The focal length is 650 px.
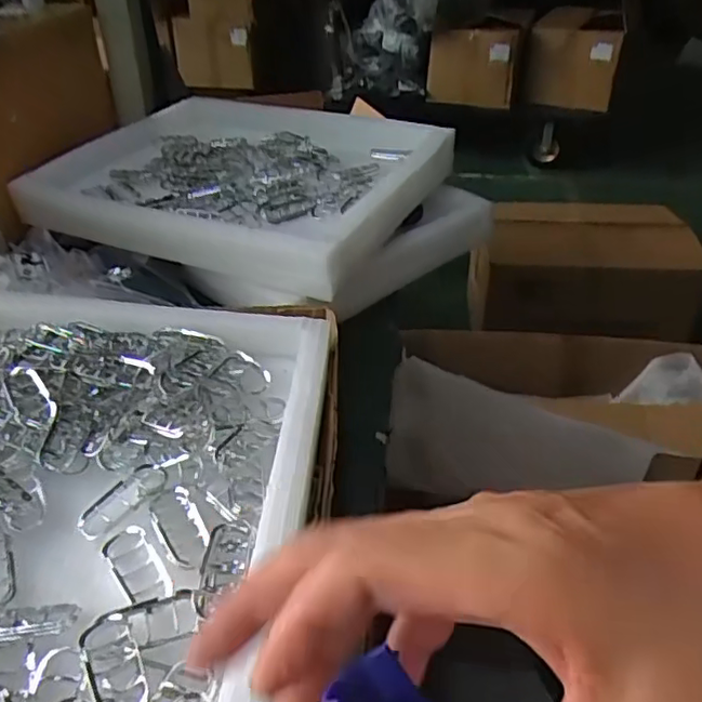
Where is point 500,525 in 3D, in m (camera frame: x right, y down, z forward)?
(0.040, 0.047, 0.174)

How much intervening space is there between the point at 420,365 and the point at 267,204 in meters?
0.480

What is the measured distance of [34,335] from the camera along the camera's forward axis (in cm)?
44.2

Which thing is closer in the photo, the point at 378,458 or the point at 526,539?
the point at 526,539

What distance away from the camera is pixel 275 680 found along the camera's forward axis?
17.7cm

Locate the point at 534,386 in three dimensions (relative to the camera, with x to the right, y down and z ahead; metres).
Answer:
(0.344, 0.067, 1.213)

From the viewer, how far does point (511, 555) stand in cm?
16.5

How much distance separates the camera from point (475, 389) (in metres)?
1.011

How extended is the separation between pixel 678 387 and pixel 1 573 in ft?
3.473

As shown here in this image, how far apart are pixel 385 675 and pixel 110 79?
2.669 feet

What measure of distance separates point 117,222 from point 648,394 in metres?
0.931

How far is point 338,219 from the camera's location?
0.567 m

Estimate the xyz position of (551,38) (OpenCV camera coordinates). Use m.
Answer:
(0.756, -1.181, 2.441)

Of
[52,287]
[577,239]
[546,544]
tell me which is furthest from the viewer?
[577,239]

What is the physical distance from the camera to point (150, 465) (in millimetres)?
365

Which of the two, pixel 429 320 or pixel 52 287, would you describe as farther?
pixel 429 320

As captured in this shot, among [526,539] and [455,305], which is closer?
[526,539]

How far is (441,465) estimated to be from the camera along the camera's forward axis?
0.941m

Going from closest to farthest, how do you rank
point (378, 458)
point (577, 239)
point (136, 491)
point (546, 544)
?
point (546, 544) → point (136, 491) → point (378, 458) → point (577, 239)

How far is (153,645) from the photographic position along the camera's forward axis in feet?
0.937

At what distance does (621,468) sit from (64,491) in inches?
31.52

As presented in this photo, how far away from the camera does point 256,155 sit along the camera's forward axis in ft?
2.257
